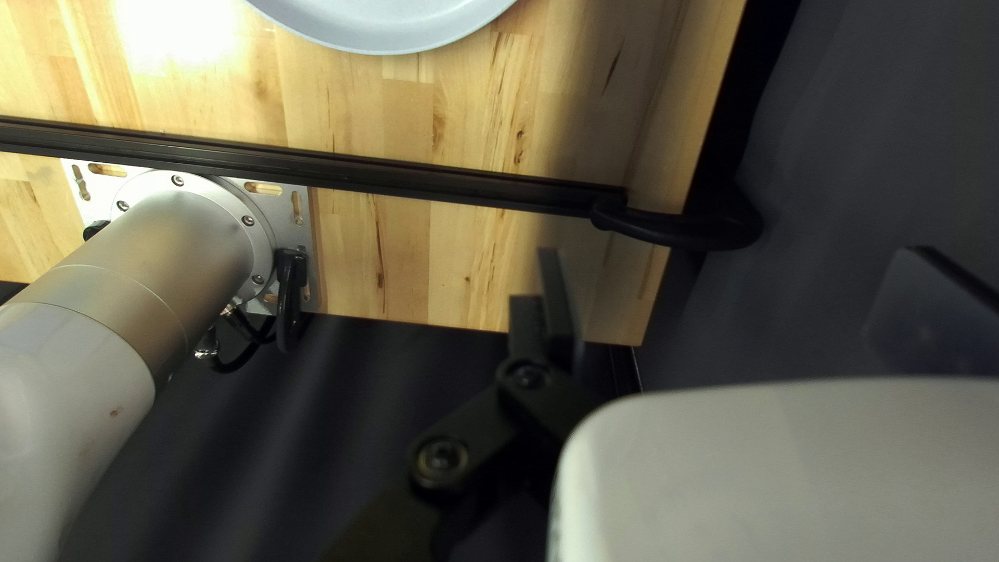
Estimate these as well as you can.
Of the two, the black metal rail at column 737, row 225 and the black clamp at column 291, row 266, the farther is the black clamp.
